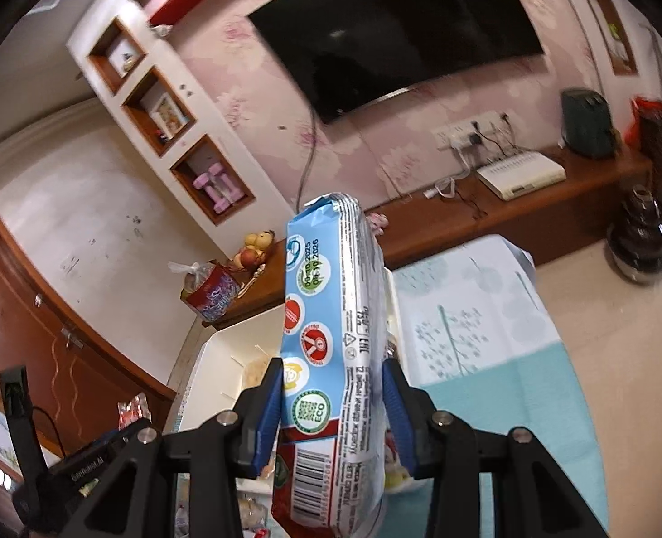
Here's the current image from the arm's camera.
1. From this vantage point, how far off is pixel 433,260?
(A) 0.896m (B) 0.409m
(B) 0.409m
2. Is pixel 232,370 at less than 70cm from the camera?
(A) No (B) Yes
(B) Yes
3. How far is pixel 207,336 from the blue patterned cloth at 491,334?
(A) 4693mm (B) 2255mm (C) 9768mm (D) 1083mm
(B) 2255mm
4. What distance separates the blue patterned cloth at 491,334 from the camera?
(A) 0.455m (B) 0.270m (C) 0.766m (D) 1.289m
(B) 0.270m
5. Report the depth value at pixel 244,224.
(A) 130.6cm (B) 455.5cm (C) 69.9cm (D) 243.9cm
(A) 130.6cm
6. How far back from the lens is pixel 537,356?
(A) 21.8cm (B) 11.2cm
(A) 21.8cm
